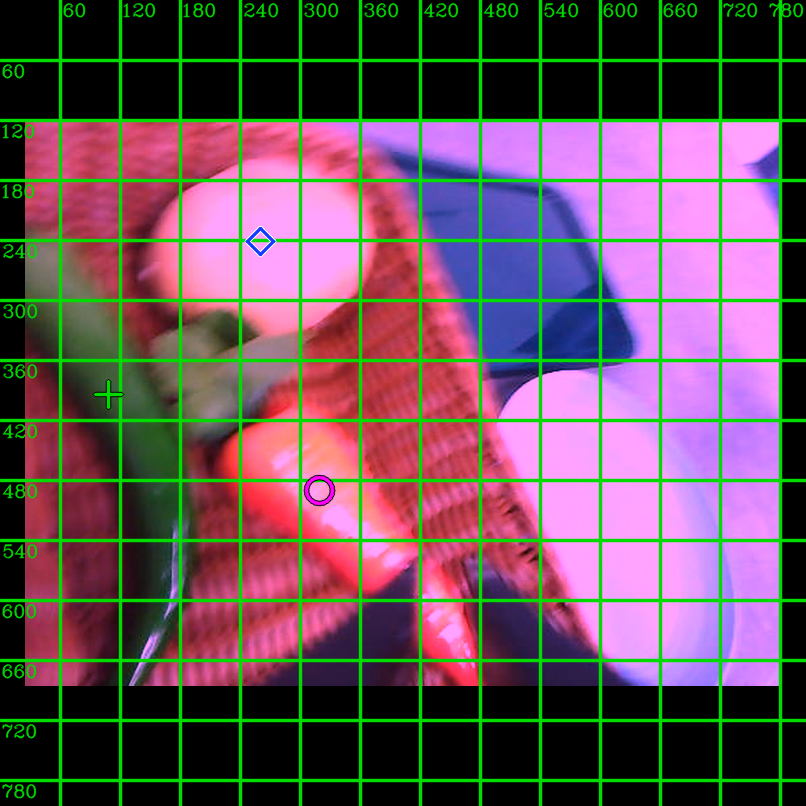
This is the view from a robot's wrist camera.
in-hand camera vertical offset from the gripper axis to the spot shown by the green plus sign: Up 16 mm
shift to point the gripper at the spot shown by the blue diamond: Left 68 mm, up 62 mm
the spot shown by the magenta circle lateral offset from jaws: Left 47 mm
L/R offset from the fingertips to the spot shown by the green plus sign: Left 111 mm
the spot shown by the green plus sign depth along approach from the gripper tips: 92 mm
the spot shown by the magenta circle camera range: 228 mm
